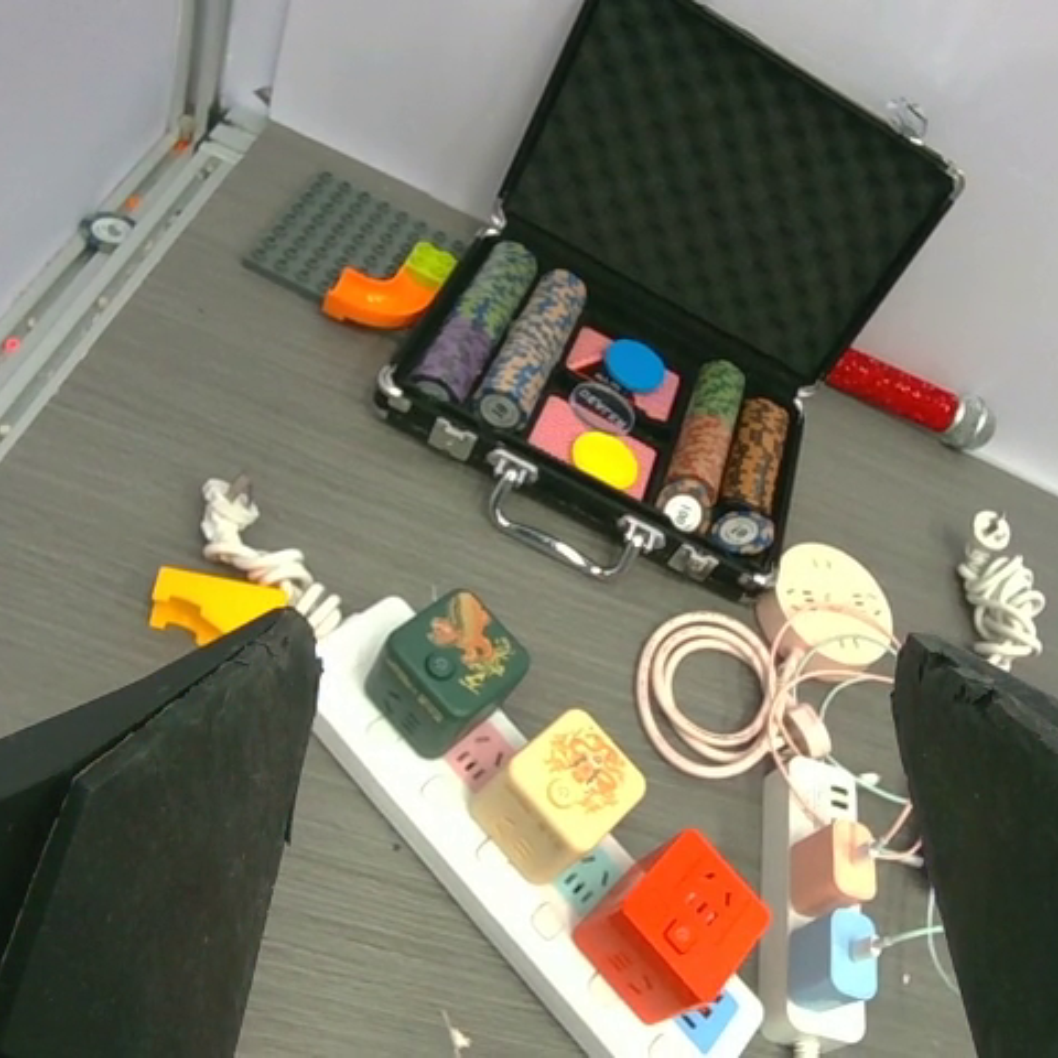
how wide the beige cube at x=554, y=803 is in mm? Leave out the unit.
76
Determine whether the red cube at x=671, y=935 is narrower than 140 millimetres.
Yes.
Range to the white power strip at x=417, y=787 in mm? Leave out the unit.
479
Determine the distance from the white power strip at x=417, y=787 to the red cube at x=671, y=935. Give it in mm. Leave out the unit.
146
